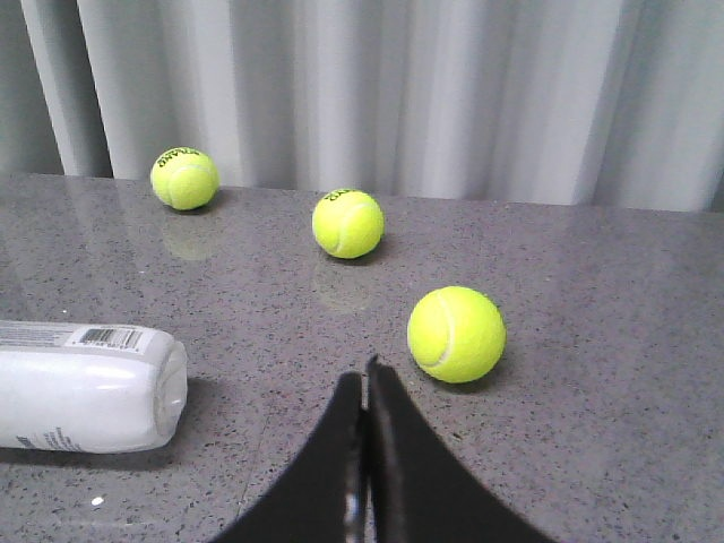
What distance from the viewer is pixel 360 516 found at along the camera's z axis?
2.59 inches

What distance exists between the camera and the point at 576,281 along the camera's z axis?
518 mm

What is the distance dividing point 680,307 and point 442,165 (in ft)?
0.95

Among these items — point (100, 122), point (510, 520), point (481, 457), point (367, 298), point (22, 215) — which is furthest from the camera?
point (100, 122)

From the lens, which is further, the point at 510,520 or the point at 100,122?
the point at 100,122

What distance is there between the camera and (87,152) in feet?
2.27

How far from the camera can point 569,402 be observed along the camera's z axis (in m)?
0.39

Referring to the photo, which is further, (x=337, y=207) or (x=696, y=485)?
(x=337, y=207)

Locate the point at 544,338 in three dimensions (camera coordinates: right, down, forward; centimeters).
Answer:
(14.8, 6.4, 44.4)

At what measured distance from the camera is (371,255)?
21.55 inches

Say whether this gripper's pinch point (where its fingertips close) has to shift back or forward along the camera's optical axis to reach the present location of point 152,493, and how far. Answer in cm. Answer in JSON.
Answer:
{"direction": "forward", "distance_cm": 19.9}

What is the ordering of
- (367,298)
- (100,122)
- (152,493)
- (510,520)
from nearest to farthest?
(510,520) → (152,493) → (367,298) → (100,122)

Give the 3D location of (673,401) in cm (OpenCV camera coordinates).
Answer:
(21.8, 9.9, 38.9)

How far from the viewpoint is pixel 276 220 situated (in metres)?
0.60

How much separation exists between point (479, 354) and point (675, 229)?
1.237ft

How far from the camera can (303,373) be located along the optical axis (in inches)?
15.77

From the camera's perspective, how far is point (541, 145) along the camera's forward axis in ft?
2.14

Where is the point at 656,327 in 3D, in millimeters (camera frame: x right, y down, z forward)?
(245, 57, 462)

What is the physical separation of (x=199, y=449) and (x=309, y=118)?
425 millimetres

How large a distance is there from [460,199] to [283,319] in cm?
31.0

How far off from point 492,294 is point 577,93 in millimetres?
266

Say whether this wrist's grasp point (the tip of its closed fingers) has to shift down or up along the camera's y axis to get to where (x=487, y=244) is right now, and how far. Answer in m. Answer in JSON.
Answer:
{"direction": "up", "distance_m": 0.046}

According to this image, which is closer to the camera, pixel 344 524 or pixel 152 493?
pixel 344 524

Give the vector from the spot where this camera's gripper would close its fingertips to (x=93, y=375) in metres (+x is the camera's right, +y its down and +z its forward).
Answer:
(-0.145, 0.031, 0.185)

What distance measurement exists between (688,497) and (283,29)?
1.821 ft

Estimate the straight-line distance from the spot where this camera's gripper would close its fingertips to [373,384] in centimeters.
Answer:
1.4

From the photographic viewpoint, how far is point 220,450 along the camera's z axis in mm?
342
